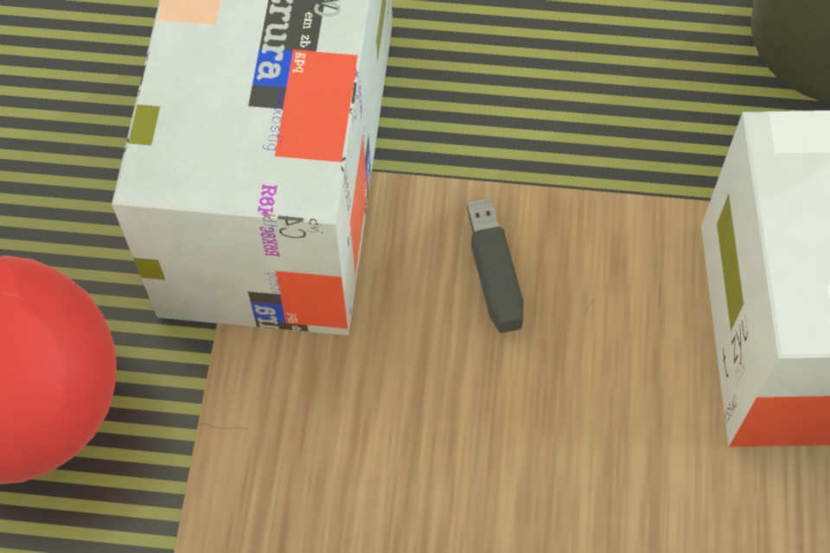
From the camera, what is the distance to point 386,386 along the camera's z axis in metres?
0.434

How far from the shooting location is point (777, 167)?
388 millimetres

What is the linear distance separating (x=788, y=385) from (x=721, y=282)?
0.056 metres

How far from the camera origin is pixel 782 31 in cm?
46.2

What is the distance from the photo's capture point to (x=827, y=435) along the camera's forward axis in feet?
1.364

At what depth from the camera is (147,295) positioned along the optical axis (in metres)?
0.449

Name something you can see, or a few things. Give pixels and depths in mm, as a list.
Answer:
- plug [494, 267]: 439 mm

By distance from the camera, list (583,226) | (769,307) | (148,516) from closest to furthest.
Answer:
(769,307)
(148,516)
(583,226)

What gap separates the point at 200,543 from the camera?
1.350 ft

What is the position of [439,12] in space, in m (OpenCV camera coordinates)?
(0.009, -0.094, 0.499)

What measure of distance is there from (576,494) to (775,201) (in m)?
0.105

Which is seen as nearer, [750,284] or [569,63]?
[750,284]

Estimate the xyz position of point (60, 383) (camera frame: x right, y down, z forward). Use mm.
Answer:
(-96, 29, 382)

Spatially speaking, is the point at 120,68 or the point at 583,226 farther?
the point at 120,68

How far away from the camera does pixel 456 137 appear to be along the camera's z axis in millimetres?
475

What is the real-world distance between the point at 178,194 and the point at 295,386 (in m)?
0.083

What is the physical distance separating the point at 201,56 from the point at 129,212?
0.170ft

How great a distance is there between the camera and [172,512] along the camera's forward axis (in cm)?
41.6
